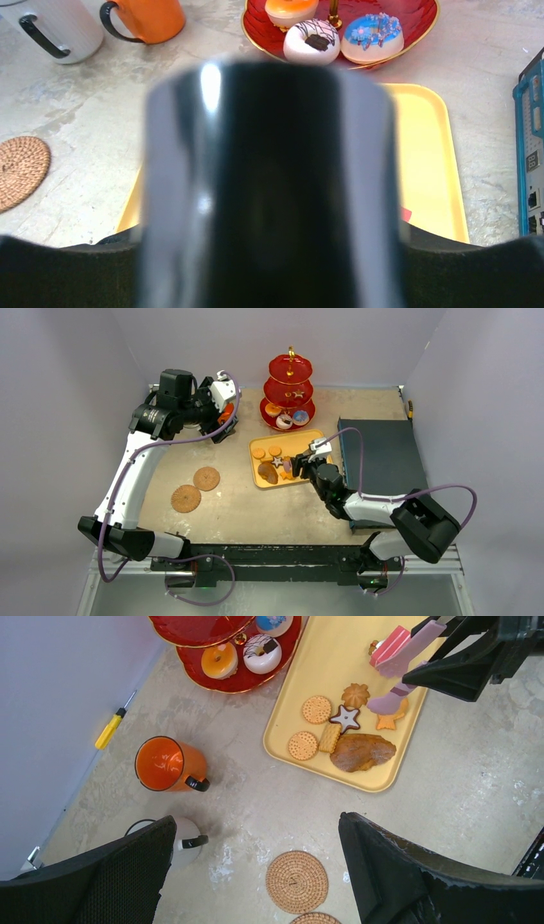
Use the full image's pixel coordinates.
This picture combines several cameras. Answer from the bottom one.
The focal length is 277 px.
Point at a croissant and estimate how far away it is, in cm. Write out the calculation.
Pixel: (363, 751)
Endpoints: (332, 752), (395, 752)
Apparent span = 395 - 332 = 63 px
Physical span ~ 9.6 cm
Depth = focal length * physical span / apparent span = 277 * 9.6 / 63 = 42.2 cm
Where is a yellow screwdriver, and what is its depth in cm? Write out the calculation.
Pixel: (114, 726)
Endpoints: (97, 749), (133, 691)
Apparent span = sqrt((133 - 97)**2 + (749 - 691)**2) = 68 px
Physical span ~ 13.8 cm
Depth = focal length * physical span / apparent span = 277 * 13.8 / 68 = 56.2 cm
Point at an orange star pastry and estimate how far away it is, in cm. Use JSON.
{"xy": [392, 719], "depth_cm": 42.9}
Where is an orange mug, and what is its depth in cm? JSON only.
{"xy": [168, 764], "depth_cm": 48.6}
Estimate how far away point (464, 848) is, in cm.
39.7
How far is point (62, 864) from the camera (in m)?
0.085
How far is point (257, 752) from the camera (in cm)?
48.4
